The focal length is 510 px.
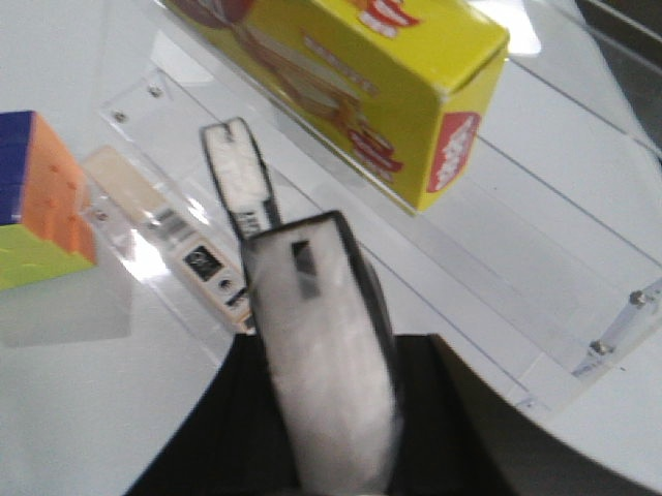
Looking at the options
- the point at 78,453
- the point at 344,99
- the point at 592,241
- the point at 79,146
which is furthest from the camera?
the point at 79,146

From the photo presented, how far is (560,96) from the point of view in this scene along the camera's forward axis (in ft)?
1.549

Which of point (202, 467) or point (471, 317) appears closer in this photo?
point (202, 467)

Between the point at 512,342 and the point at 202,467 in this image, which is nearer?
the point at 202,467

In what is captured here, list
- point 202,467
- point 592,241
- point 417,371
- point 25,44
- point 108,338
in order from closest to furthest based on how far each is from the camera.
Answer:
point 202,467 < point 417,371 < point 108,338 < point 592,241 < point 25,44

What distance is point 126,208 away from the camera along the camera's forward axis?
1.044ft

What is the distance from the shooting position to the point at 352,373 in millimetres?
90

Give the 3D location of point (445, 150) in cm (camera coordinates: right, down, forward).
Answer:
(4.7, -3.4, 20.3)

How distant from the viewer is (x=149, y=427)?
0.345 metres

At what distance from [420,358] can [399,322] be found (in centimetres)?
27.4

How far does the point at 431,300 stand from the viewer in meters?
0.384

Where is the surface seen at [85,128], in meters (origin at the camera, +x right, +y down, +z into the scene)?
(-0.211, -0.094, 0.447)

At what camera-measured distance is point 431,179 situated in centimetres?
21.8

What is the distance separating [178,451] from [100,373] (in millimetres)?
318

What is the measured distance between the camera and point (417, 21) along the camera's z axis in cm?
17.7

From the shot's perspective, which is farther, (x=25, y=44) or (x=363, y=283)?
(x=25, y=44)

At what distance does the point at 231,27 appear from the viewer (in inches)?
9.73

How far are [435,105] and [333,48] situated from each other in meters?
0.048

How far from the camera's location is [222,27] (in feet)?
0.835

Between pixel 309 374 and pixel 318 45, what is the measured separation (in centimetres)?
14.8

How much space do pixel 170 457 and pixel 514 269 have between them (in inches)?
14.07

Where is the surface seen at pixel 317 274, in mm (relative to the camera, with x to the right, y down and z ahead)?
(-2, 7, 96)

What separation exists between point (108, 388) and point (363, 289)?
12.62 inches
